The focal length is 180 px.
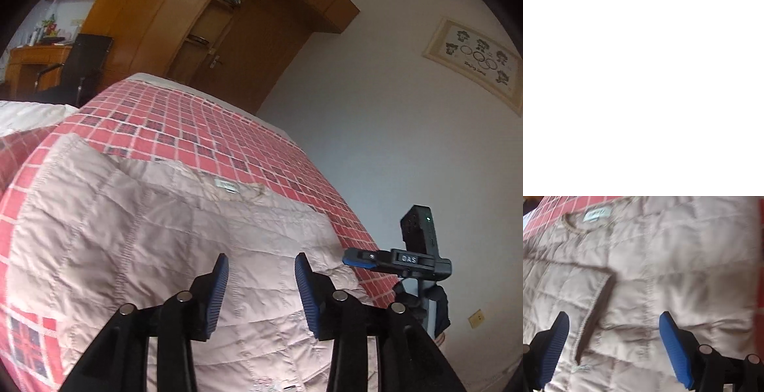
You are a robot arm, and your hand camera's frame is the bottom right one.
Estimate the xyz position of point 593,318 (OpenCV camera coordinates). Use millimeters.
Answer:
(-56, 29, 196)

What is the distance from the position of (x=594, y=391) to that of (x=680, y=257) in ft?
0.53

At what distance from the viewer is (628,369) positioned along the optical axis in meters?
0.16

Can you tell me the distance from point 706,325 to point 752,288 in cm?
5.2

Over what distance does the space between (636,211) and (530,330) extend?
246 millimetres

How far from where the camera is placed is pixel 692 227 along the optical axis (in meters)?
0.18

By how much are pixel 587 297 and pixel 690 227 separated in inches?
5.71

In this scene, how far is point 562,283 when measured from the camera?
0.24 meters

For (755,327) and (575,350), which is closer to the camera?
(755,327)

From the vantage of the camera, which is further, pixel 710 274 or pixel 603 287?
pixel 603 287

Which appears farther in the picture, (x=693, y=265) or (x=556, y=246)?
(x=556, y=246)

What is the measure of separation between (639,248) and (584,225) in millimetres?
152

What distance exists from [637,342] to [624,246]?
0.12 m

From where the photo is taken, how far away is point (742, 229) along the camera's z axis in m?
0.15

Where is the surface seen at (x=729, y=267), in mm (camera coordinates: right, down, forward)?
(79, -21, 148)

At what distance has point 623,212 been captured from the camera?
10.09 inches

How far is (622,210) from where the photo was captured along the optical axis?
26.0 centimetres

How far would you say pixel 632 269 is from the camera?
0.20 meters

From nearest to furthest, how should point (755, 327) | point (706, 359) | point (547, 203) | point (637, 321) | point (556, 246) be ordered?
point (706, 359), point (755, 327), point (637, 321), point (556, 246), point (547, 203)

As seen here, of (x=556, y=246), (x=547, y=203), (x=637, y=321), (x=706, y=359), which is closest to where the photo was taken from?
(x=706, y=359)

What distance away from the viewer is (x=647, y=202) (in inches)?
9.47

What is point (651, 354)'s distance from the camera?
15.6 centimetres

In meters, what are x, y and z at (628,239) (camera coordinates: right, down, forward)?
(-0.018, -0.068, 0.212)
